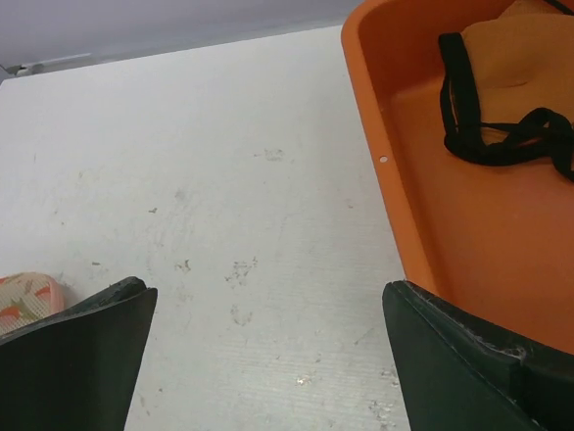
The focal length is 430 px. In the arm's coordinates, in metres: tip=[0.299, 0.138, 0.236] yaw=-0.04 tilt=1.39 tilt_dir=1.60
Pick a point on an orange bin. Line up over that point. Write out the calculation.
Orange bin: pixel (559, 257)
Where the gripper would land: (370, 389)
Error right in the picture: about 0.161 m
Error up in the picture: about 0.093 m
Picture right, in the arm's axes = (cos(yaw), sin(yaw)) = (cos(-0.04), sin(-0.04)) = (0.999, -0.040)
Picture up, in the arm's axes = (-sin(yaw), cos(yaw)) = (0.040, 0.999)
Move = error right * picture right + error up * picture up = 0.161 * (0.999, -0.040) + 0.093 * (0.040, 0.999) = (0.165, 0.086) m
New position = tip + move = (0.299, 0.138) + (0.165, 0.086) = (0.464, 0.224) m
Length of the move = sqrt(0.165^2 + 0.086^2) = 0.186 m
Lined up before the move (within 0.02 m)? 0.186 >= 0.02, so no
